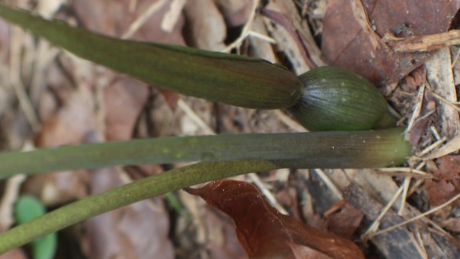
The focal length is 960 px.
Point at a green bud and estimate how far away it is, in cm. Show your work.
Pixel: (341, 102)
Edge pixels: (302, 94), (398, 117)
Size in the image = √((398 − 302)² + (117 − 94)²) = 99 px
Real size ≈ 2.0 cm
Distance = focal length × real size ÷ size in the image = 960 × 2.0 ÷ 99 = 19.4 cm
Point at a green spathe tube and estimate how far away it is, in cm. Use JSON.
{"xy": [178, 65], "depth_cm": 17.8}
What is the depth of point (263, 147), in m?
0.18
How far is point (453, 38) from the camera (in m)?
0.18
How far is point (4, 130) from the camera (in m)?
0.28
